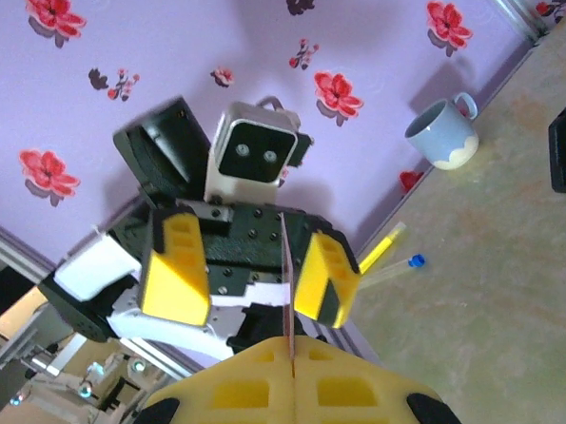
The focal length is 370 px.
Operator: How far does the camera sit from the pale blue mug near (440, 134)?
1) 35.0 centimetres 2) 20.7 centimetres 3) 59.1 centimetres
Robot: 3) 59.1 centimetres
Operator: Give me the depth of the surface at (174, 359).
1) 16.7 centimetres 2) 77.4 centimetres 3) 35.9 centimetres
Robot: 2) 77.4 centimetres
Operator: Please tell me the depth of the surface at (528, 7) as seen from the camera.
1) 19.6 centimetres 2) 38.3 centimetres 3) 146.2 centimetres 4) 74.8 centimetres
Robot: 4) 74.8 centimetres
